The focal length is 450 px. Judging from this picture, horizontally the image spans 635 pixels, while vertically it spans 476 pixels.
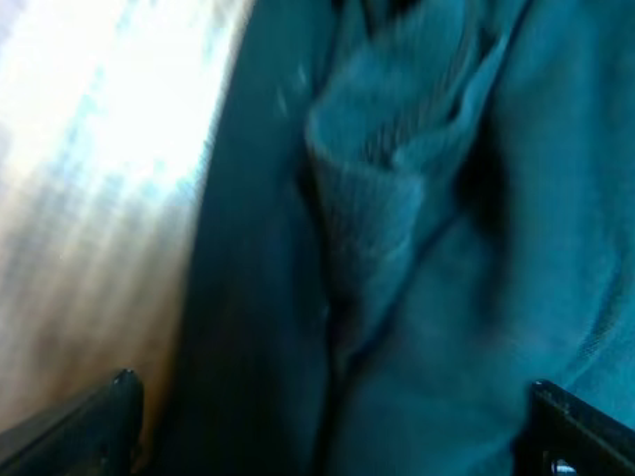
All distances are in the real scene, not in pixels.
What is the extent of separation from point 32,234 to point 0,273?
0.011 m

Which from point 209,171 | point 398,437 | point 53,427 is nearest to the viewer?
point 53,427

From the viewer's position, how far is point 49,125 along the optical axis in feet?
0.344

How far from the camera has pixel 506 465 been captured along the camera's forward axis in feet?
0.302

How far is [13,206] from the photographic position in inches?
4.05

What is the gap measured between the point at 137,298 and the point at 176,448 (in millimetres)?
36

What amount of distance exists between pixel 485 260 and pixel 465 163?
25 millimetres

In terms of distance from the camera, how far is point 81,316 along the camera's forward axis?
0.106 meters

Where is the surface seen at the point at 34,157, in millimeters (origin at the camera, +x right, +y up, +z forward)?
(-64, 18, 104)

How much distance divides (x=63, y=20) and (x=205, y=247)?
6.2 cm

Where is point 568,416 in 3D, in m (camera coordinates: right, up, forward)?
(0.043, -0.030, 0.075)

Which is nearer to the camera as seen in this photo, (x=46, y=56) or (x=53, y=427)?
(x=53, y=427)

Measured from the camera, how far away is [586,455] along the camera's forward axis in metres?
0.071

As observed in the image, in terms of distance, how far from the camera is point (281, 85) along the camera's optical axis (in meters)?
0.114

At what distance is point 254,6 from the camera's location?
115mm

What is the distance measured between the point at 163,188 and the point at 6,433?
6.0cm

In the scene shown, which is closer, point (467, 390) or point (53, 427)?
point (53, 427)

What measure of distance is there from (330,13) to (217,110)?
0.129 feet

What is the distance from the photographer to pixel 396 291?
10.2 centimetres

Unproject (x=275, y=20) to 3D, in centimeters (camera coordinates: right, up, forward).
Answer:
(-1.1, 5.6, 11.5)

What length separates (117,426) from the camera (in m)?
0.089

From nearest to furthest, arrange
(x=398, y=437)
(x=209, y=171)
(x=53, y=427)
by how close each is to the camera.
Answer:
(x=53, y=427) < (x=398, y=437) < (x=209, y=171)

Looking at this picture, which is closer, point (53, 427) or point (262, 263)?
point (53, 427)
